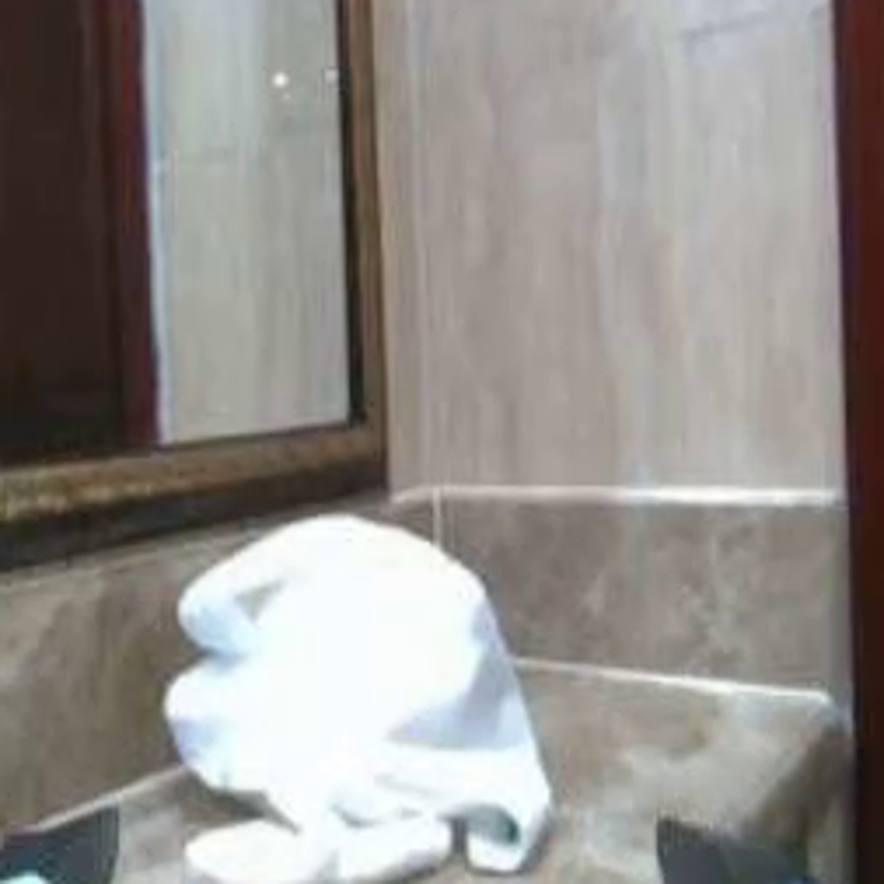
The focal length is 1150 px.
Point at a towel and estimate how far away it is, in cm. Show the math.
Location: (358, 704)
Opposite edges: (173, 732), (515, 678)
Size in pixels = sqrt((515 - 173)^2 + (732 - 678)^2) = 346 px
Real size: about 21.9 cm
Depth = focal length * real size / size in pixels = 1150 * 21.9 / 346 = 72.8 cm
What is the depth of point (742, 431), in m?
0.916
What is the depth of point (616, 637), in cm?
97.3
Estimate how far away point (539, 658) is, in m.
1.017
